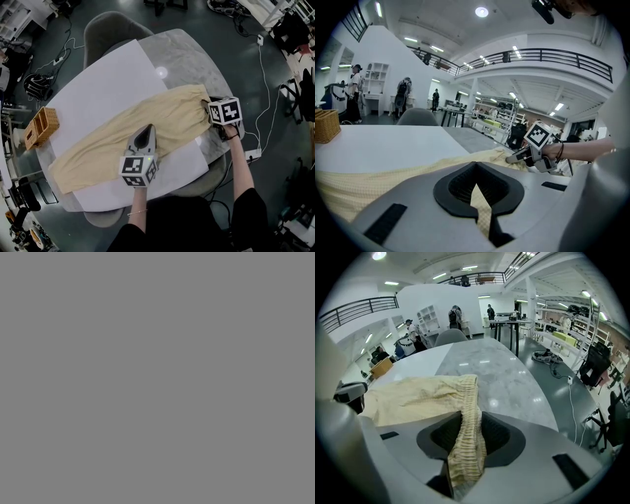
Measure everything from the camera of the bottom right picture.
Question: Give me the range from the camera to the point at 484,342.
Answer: It's about 34.3 cm away.

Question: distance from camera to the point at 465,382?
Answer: That's 16.2 cm.

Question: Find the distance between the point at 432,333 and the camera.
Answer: It's about 285.2 cm away.

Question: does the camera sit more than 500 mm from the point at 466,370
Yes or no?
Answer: No

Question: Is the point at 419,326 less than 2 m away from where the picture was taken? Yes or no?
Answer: No

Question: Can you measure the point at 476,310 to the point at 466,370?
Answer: Somewhere around 374.3 cm.

